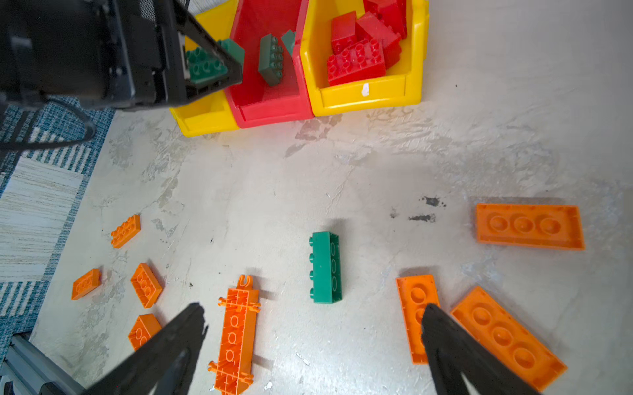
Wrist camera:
tell me up or down in the wrist image to point at the yellow bin near column 394, row 89
Up

Which way is the yellow bin near column 394, row 89 from the gripper, left or right?
Right

Should you shift left or right to be lined up with the long green lego near column 326, row 292?
Right

